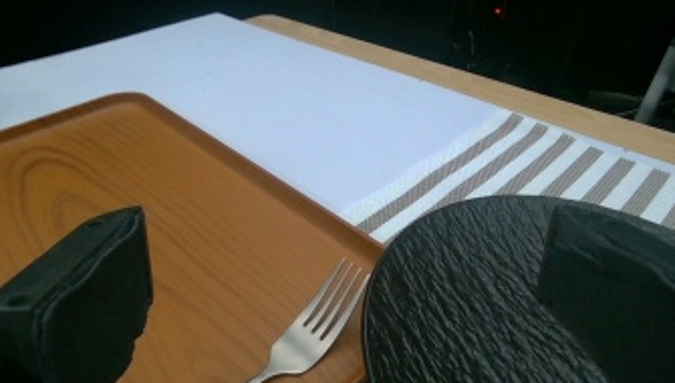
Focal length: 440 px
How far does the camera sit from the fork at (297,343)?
8.5in
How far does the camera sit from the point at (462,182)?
13.1in
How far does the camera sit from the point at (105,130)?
15.4in
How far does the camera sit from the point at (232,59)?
21.0in
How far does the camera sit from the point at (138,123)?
15.7in
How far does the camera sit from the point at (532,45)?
66.6in
